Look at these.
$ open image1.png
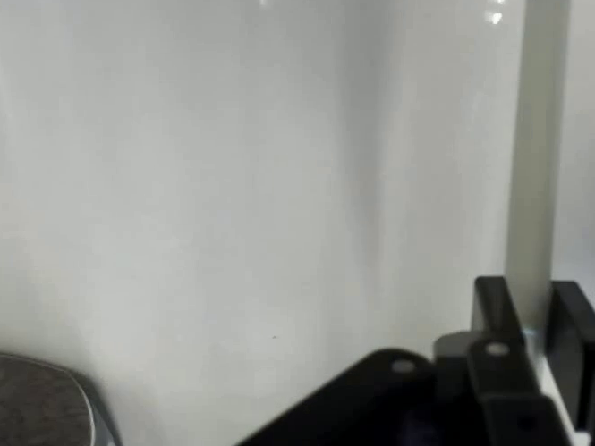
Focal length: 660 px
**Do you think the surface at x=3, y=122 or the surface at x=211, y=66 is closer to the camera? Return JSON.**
{"estimate": "surface at x=211, y=66"}

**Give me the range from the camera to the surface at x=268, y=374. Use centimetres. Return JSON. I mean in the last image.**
{"estimate_cm": 33.5}

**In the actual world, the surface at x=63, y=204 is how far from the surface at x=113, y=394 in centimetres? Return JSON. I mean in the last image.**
{"estimate_cm": 11.4}

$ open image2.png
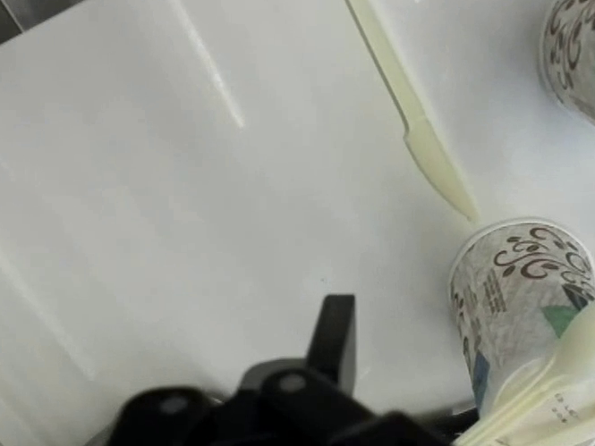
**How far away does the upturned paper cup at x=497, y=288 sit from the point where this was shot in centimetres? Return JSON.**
{"estimate_cm": 31.7}

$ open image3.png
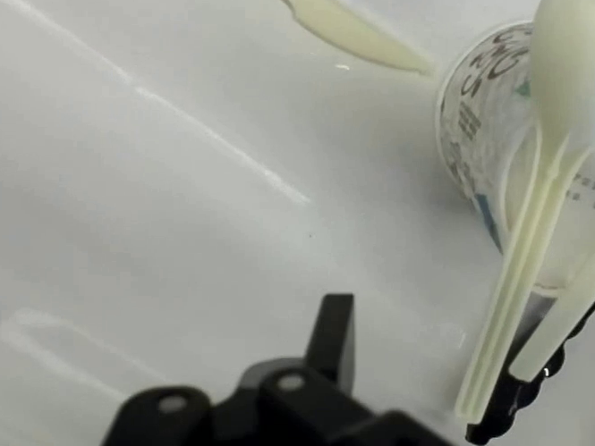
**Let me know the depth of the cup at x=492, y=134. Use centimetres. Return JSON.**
{"estimate_cm": 20.6}

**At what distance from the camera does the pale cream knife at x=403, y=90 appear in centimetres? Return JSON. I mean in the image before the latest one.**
{"estimate_cm": 34.1}

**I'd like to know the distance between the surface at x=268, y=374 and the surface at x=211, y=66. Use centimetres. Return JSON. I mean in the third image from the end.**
{"estimate_cm": 15.2}

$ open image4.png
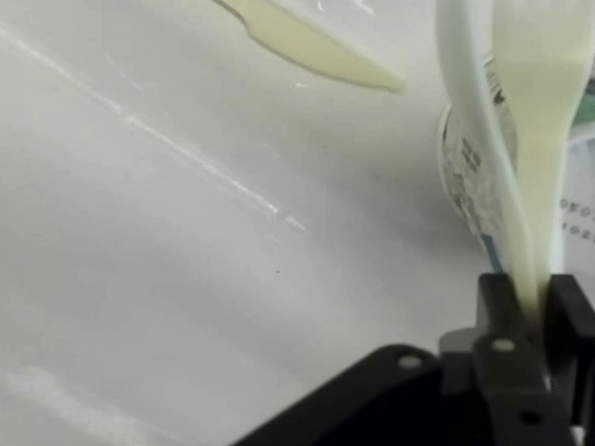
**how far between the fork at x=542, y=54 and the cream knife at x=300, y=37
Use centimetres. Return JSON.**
{"estimate_cm": 14.4}

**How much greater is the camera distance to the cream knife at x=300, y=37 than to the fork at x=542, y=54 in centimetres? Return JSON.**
{"estimate_cm": 13.0}

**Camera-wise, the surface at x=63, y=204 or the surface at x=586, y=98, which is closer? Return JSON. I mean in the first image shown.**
{"estimate": "surface at x=586, y=98"}

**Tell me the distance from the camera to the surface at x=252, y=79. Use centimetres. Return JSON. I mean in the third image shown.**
{"estimate_cm": 30.6}

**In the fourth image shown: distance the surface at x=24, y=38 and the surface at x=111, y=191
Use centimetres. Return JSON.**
{"estimate_cm": 6.7}

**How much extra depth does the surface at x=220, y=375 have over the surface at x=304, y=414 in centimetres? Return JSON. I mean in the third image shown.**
{"estimate_cm": 26.2}

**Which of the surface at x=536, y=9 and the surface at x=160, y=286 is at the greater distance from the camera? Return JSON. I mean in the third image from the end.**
{"estimate": "surface at x=160, y=286"}

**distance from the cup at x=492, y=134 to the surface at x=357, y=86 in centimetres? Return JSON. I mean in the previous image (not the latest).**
{"estimate_cm": 10.4}

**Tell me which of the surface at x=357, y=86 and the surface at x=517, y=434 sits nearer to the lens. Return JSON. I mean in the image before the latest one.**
{"estimate": "surface at x=357, y=86"}

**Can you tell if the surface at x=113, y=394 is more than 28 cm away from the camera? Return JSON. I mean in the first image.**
{"estimate": true}

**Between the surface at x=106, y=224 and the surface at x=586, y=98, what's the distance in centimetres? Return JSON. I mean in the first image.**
{"estimate_cm": 21.9}

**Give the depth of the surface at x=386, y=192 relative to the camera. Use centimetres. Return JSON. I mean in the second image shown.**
{"estimate_cm": 36.5}

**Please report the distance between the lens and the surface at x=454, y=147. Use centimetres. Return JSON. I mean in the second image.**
{"estimate_cm": 34.7}

